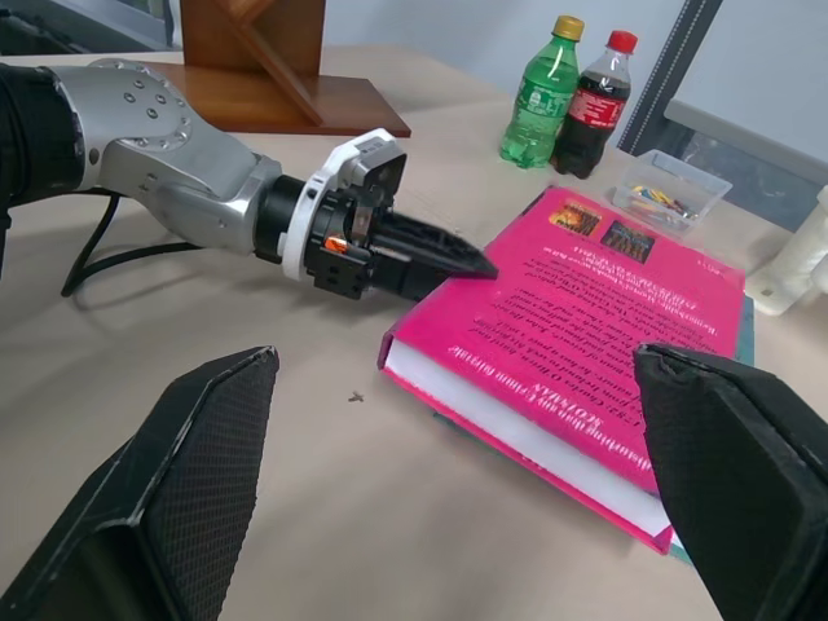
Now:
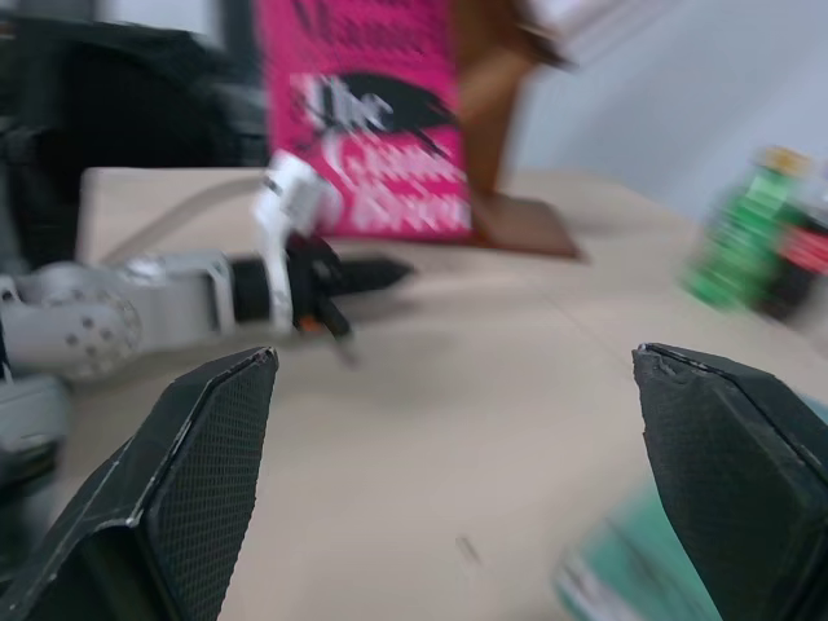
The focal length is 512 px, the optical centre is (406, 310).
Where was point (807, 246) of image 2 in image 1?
[593, 107]
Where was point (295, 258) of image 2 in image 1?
moved
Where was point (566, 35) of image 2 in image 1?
out of view
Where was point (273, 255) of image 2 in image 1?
moved
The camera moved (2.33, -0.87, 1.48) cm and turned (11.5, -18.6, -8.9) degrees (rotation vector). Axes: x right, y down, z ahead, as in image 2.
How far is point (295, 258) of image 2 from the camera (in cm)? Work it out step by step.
In image 1: it moved, so can't triangulate
Depth by eye ≈ 35.0 cm
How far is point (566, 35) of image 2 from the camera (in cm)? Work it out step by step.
In image 1: out of view, so can't triangulate
Depth by eye ≈ 39.5 cm
